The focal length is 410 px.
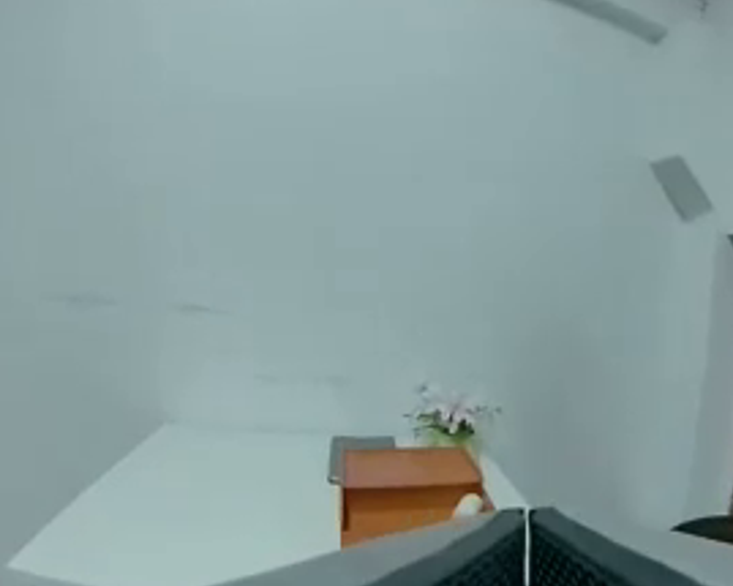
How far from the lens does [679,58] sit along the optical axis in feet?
3.244

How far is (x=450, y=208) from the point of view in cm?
108.8

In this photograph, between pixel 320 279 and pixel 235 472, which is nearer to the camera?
pixel 235 472

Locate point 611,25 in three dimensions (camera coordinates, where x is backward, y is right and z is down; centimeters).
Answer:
(-109.3, 75.7, -94.5)

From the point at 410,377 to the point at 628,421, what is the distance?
74.6 cm

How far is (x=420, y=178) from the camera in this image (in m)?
1.084

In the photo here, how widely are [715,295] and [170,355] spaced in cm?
156.1

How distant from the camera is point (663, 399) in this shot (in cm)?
109.5

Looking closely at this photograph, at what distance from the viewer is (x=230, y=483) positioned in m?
0.788

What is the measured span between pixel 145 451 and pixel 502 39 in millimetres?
1412

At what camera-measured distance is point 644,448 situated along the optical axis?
1112 millimetres

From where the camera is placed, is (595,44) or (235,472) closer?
(235,472)

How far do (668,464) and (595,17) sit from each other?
156.6 centimetres

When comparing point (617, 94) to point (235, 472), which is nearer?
point (235, 472)

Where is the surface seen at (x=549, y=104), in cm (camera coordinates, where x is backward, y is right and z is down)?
(-109.1, 51.1, -58.0)

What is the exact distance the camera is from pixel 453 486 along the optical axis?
2.157ft

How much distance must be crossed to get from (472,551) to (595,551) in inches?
1.07

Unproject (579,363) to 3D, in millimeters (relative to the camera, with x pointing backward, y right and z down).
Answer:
(-1101, 622, 216)

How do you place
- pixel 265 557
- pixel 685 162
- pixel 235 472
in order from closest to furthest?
1. pixel 265 557
2. pixel 235 472
3. pixel 685 162

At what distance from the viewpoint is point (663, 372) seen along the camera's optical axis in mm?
1109

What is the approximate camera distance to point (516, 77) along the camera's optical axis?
1.087 m

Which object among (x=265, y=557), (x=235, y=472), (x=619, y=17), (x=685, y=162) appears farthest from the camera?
(x=619, y=17)

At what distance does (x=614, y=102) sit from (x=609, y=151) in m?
0.181
